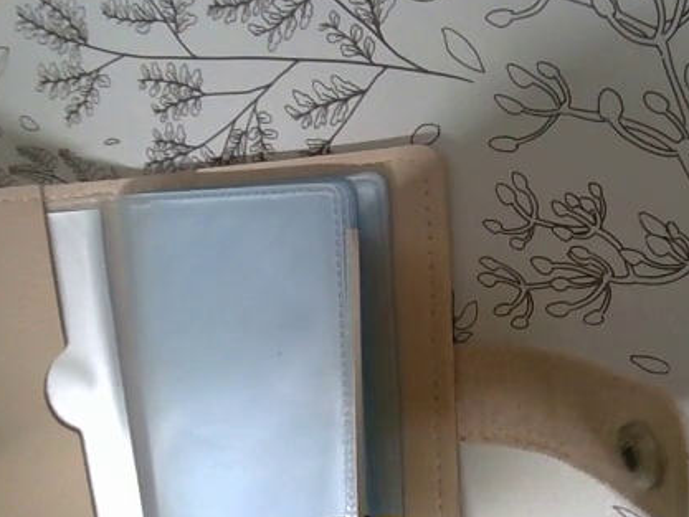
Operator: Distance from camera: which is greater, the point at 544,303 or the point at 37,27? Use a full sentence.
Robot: Out of the point at 544,303 and the point at 37,27, the one further from the camera is the point at 37,27.
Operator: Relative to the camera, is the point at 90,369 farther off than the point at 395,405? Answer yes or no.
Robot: yes
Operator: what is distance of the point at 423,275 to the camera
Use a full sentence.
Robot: As far as I can tell, the point at 423,275 is 13.3 centimetres from the camera.
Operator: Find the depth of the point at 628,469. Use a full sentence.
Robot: From the viewpoint of this photo, the point at 628,469 is 12.0 centimetres away.
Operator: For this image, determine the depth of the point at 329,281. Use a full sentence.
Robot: The camera is separated from the point at 329,281 by 13.3 centimetres.
